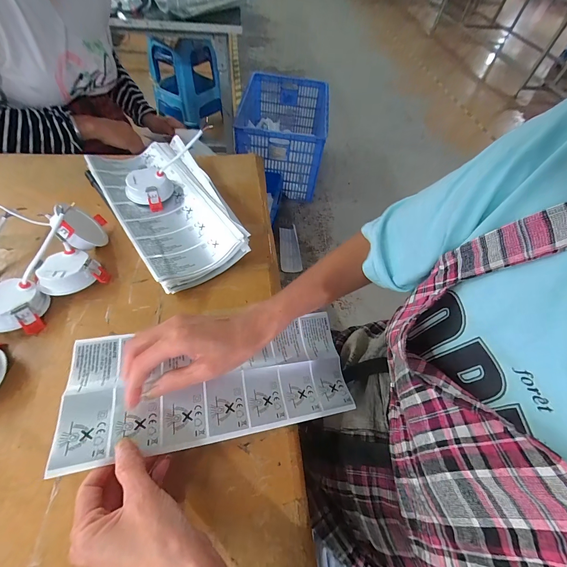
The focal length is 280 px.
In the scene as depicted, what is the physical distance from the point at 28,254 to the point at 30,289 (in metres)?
0.11

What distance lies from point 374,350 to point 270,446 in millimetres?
209

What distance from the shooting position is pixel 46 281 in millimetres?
345

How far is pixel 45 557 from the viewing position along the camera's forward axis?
0.24 m

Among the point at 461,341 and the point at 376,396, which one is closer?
the point at 461,341

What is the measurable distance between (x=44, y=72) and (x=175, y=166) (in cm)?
37.4

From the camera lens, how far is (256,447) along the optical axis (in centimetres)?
28.9

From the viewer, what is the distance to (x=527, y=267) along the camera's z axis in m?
0.18

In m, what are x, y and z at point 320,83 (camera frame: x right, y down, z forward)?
(0.236, -1.283, 1.792)

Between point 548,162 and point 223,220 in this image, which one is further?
point 223,220

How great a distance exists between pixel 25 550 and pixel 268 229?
1.435 ft

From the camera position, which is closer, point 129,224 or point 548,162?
point 548,162

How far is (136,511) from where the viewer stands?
0.20 meters

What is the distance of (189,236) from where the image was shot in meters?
0.42

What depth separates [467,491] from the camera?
18.3 cm

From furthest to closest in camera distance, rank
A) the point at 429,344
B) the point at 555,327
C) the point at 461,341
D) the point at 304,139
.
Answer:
the point at 304,139 → the point at 429,344 → the point at 461,341 → the point at 555,327

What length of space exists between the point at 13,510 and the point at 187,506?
15.2cm

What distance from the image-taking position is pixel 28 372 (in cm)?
31.1

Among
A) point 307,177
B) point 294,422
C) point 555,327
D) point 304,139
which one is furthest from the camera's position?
point 307,177

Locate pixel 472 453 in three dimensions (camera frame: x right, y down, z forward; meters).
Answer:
(0.126, 0.114, 0.187)

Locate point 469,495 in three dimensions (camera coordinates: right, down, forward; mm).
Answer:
(121, 138, 182)

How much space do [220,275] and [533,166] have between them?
34.3 cm

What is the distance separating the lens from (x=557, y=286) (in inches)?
6.67
